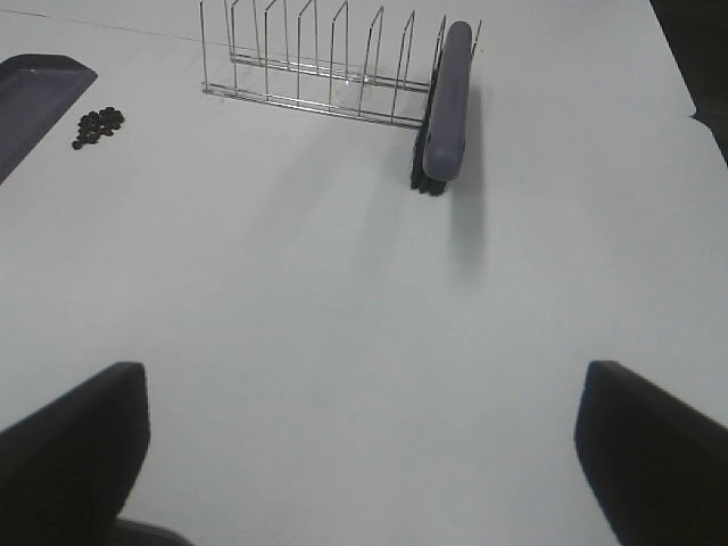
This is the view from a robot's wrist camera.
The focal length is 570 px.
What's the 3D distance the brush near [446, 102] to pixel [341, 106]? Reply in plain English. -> The straight-line distance between the brush near [446, 102] and pixel [341, 106] is 9.8 inches.
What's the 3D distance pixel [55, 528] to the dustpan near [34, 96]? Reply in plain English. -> The straight-line distance between pixel [55, 528] and the dustpan near [34, 96] is 25.9 inches.
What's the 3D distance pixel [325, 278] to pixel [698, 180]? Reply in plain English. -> The straight-line distance between pixel [325, 278] and pixel [698, 180] is 16.7 inches.
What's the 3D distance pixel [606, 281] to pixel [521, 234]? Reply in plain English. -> The straight-line distance between pixel [606, 281] and pixel [521, 234] is 3.3 inches.
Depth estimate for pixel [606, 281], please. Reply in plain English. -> Relative to the camera, pixel [606, 281] sits at a depth of 19.7 inches.
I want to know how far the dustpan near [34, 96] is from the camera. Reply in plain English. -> The depth of the dustpan near [34, 96] is 24.6 inches.
